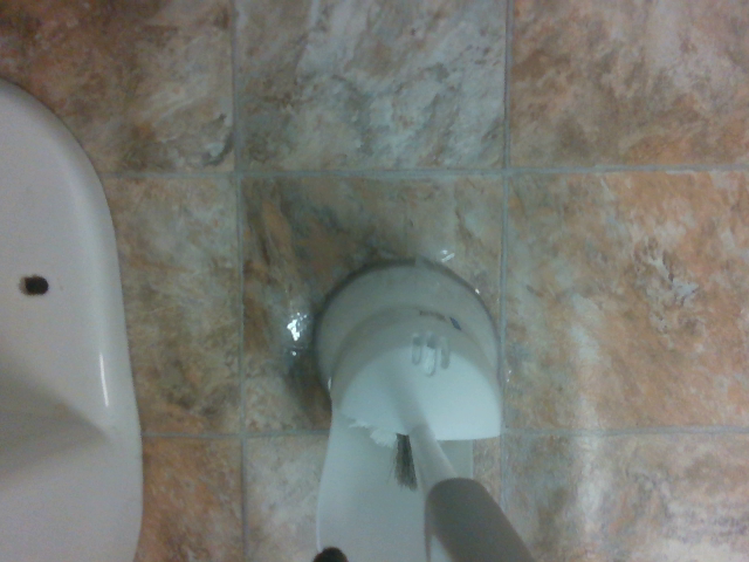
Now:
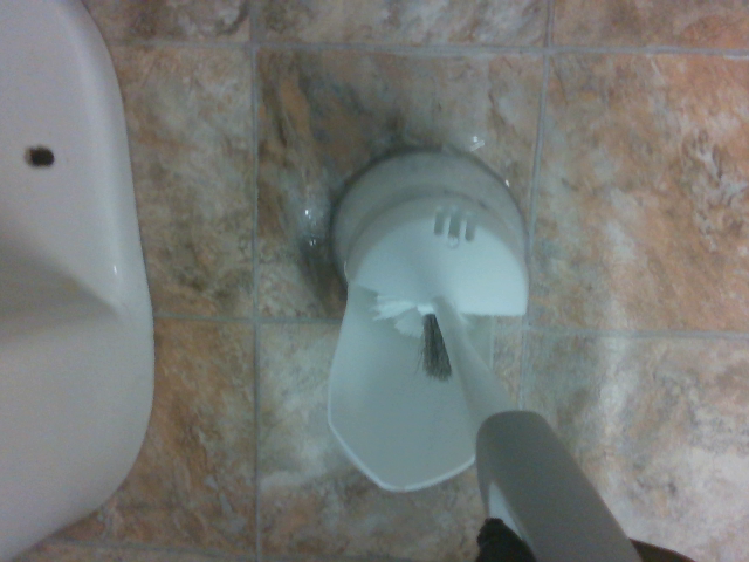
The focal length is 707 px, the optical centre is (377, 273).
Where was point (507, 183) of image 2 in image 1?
[477, 291]
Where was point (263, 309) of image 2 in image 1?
[250, 424]
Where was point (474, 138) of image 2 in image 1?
[444, 251]
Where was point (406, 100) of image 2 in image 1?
[380, 219]
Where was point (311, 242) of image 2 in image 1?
[295, 354]
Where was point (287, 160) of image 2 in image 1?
[271, 277]
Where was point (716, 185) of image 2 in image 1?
[669, 287]
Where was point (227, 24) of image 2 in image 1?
[213, 155]
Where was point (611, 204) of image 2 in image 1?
[574, 308]
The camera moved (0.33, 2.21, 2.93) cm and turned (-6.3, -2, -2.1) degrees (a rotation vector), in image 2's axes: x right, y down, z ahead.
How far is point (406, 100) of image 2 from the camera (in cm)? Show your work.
Match in image 1: (380, 219)
Lens distortion: small
With the camera's turn undone = (380, 219) rotated by (6.3, 2, 2.1) degrees = (408, 140)
Shift in y = 140 - 100 = 40 px
Pixels from centre = 140 - 273 = -133 px
Depth = (focal length * move down - pixels from centre * move ahead) / shift = (707 * 2.21 - (-133) * 2.93) / 40 = (1562.47 - (-389.69)) / 40 = 1952.16 / 40 = 48.8 cm
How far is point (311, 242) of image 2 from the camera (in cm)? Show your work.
Match in image 1: (295, 354)
Lens distortion: small
With the camera's turn undone = (295, 354) rotated by (6.3, 2, 2.1) degrees = (319, 273)
Shift in y = 273 - 242 = 31 px
Pixels from centre = 273 - 273 = 0 px
Depth = (focal length * move down - pixels from centre * move ahead) / shift = (707 * 2.21 - 0 * 2.93) / 31 = (1562.47 - 0) / 31 = 1562.47 / 31 = 50.4 cm
